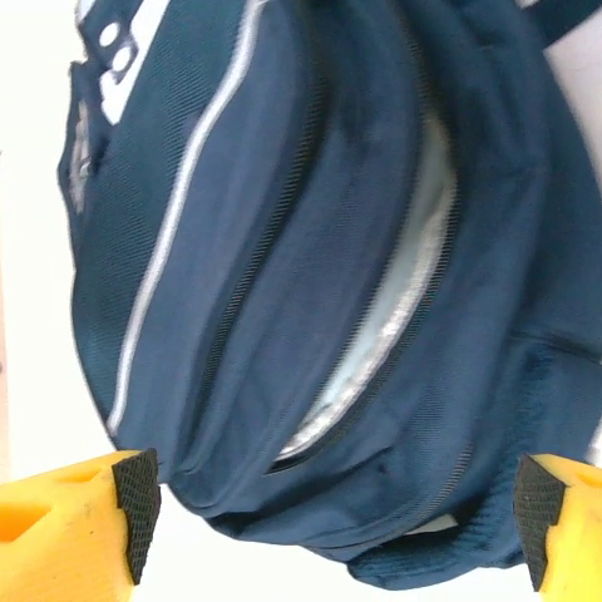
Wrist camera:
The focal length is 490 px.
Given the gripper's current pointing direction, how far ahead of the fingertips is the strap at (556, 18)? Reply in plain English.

The fingertips would draw even with the strap at (556, 18) after a forward move of 7.7 inches.

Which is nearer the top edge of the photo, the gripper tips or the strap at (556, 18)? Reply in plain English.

The strap at (556, 18) is closer to the top edge than the gripper tips.

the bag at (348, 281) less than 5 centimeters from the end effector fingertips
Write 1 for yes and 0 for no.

0

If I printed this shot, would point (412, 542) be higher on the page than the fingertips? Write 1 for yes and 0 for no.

0.

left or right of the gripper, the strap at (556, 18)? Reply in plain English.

In this image, the strap at (556, 18) sits on the gripper's right.

